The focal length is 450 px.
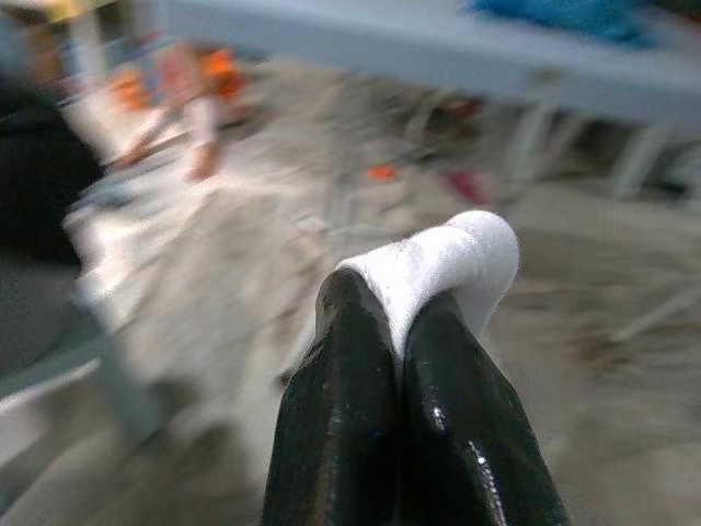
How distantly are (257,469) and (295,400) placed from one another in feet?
2.76

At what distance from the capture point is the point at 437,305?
7.2 cm

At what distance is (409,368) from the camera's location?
0.208 feet

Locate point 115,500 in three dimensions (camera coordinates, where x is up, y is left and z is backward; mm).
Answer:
(-413, 412, -768)

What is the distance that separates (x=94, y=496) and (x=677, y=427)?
116.2cm

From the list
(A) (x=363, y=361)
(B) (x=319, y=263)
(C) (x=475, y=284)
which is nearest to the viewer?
(A) (x=363, y=361)

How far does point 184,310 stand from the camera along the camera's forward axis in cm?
101.5

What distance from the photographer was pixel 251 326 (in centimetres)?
100.4

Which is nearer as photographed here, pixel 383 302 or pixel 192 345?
pixel 383 302

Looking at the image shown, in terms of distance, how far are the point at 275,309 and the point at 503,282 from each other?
982 mm

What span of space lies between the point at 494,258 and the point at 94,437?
36.66 inches

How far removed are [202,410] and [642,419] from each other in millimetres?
920

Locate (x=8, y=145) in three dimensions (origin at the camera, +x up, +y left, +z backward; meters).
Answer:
(0.115, 0.329, -0.421)

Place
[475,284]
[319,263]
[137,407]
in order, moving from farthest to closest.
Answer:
1. [319,263]
2. [137,407]
3. [475,284]

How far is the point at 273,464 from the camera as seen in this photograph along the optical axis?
62mm

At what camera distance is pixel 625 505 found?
80.0 cm

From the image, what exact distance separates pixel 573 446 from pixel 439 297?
3.150ft

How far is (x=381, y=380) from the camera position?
0.199 feet

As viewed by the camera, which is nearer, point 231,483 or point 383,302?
point 383,302

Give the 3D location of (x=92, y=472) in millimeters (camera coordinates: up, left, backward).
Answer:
(-372, 460, -782)

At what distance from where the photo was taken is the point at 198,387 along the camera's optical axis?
881 mm

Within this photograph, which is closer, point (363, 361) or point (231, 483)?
point (363, 361)

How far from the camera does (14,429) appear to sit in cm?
80.0
